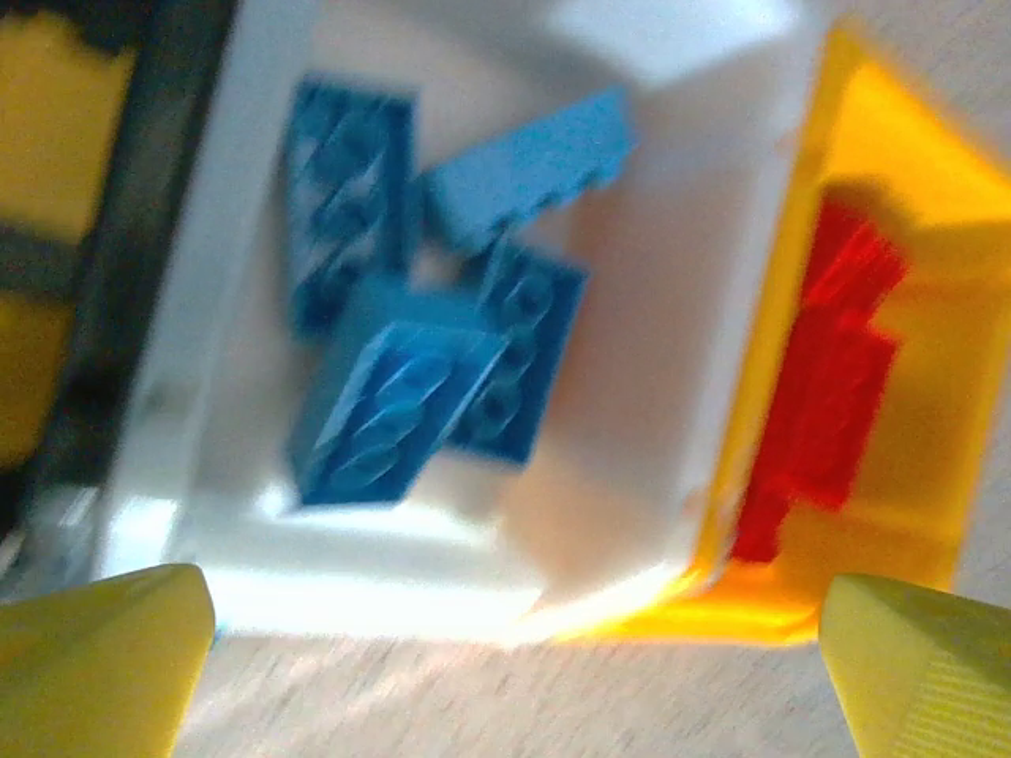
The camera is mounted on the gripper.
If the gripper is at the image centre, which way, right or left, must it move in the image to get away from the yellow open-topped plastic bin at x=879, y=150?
left
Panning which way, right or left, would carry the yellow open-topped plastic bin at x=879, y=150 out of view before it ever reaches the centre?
left
